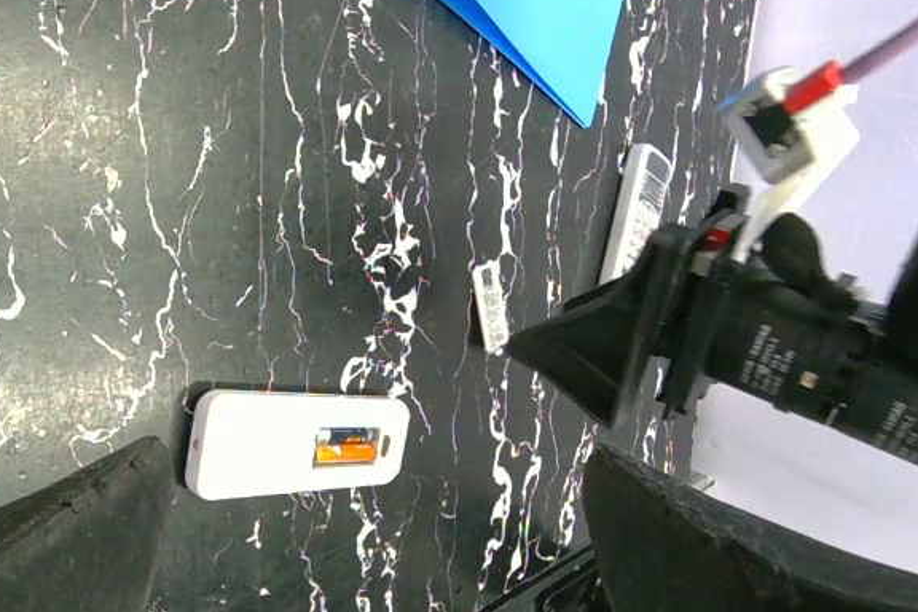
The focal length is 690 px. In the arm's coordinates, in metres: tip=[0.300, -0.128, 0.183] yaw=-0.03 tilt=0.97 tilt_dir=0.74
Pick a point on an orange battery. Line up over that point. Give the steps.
Orange battery: at (354, 453)
Where the gripper would land: (59, 332)
Error right in the picture ≈ 0.135 m
Error up in the picture ≈ -0.083 m
Picture right, in the arm's axes = (cos(yaw), sin(yaw)) = (cos(-0.03), sin(-0.03)) = (1.000, -0.030)
Picture up, in the arm's axes = (-sin(yaw), cos(yaw)) = (0.030, 1.000)
Move = error right × picture right + error up × picture up = 0.135 × (1.000, -0.030) + (-0.083) × (0.030, 1.000) = (0.133, -0.087) m
Target = tip + move = (0.300, -0.128) + (0.133, -0.087) = (0.433, -0.215) m
Distance to move = √(0.133² + (-0.087)²) = 0.159 m
Lined up before the move (within 0.02 m)? 0.159 ≥ 0.02, so no
